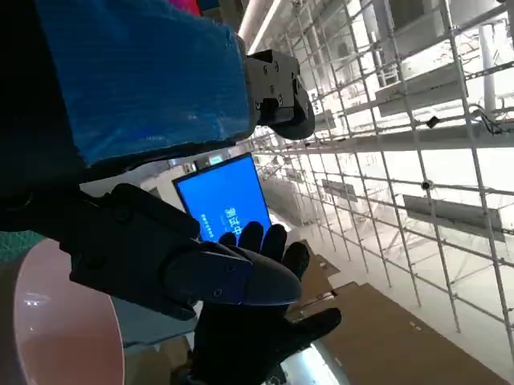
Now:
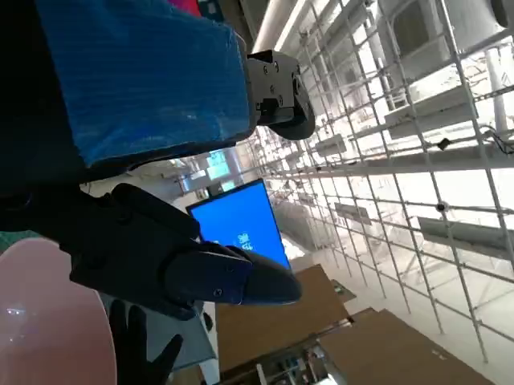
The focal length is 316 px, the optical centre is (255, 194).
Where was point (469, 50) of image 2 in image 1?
[464, 26]
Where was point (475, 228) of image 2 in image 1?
[457, 207]
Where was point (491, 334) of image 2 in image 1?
[465, 306]
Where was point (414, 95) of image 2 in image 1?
[406, 72]
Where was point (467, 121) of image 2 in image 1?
[457, 100]
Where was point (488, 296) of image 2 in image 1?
[465, 271]
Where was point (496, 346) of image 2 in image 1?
[469, 317]
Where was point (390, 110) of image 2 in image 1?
[381, 86]
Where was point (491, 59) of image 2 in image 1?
[484, 36]
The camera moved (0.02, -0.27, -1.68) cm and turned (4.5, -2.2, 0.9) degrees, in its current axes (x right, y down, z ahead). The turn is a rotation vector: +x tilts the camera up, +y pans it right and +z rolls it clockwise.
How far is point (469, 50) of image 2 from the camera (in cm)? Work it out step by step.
Same point in image 1: (464, 26)
Lens distortion: small
Corrected for the turn = (464, 26) rotated by (-4.5, 2.2, -0.9) degrees = (471, 50)
Shift in x = 471 − 469 = 2 px, too small to triangulate
Depth by eye ≈ 233.8 cm
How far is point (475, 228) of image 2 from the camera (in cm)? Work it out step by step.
Same point in image 1: (457, 207)
Lens distortion: small
Corrected for the turn = (457, 207) rotated by (-4.5, 2.2, -0.9) degrees = (476, 229)
Shift in x = 476 − 475 = 1 px, too small to triangulate
Depth by eye ≈ 276.4 cm
